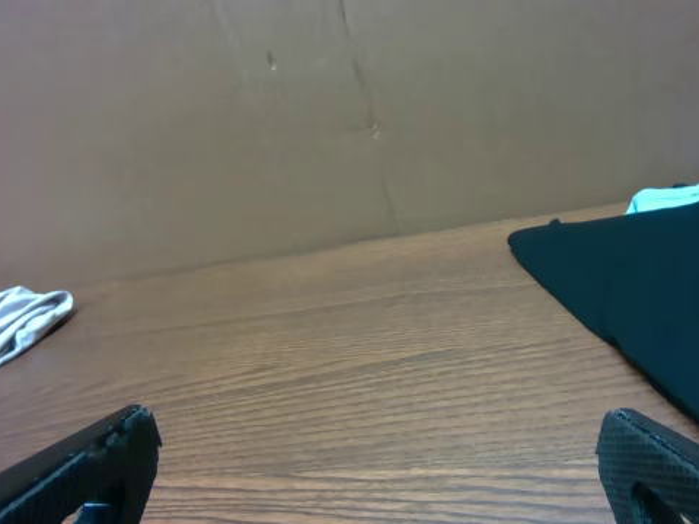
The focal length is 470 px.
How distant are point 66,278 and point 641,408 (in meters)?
0.818

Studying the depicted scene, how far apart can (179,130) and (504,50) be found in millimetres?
419

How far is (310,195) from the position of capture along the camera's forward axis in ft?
2.125

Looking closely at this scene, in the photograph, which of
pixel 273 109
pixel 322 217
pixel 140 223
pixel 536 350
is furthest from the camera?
pixel 140 223

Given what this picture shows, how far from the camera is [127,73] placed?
60.8cm

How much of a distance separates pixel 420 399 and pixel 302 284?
266mm

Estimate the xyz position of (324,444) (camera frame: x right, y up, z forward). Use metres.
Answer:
(-0.018, -0.132, 0.344)

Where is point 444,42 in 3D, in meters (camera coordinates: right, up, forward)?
(0.110, 0.251, 0.532)

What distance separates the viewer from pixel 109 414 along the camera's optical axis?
0.448 m

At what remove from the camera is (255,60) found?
22.66 inches

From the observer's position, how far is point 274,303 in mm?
561

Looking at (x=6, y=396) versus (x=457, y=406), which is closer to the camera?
(x=457, y=406)

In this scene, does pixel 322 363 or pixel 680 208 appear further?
pixel 680 208

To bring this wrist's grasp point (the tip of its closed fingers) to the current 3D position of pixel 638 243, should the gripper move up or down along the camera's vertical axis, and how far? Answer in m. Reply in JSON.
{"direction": "up", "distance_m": 0.052}

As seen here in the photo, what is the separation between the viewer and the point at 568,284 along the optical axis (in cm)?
42.6

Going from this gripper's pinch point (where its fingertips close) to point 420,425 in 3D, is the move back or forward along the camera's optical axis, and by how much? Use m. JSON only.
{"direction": "forward", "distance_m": 0.240}

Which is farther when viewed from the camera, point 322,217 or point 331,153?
point 322,217

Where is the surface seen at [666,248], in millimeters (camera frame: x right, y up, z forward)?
(296, 13, 421)

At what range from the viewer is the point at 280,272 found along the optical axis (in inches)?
24.99

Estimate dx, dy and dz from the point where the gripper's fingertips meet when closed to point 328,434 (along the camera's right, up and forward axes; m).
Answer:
(-0.021, -0.093, 0.256)

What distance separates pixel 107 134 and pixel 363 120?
35.0 centimetres

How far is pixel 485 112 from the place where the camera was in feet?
1.837

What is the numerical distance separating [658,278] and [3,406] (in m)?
0.649

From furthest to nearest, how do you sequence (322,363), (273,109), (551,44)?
1. (273,109)
2. (551,44)
3. (322,363)

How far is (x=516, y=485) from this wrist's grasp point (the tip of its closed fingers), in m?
0.224

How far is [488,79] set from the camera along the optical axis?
0.542m

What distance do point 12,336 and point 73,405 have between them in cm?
20.6
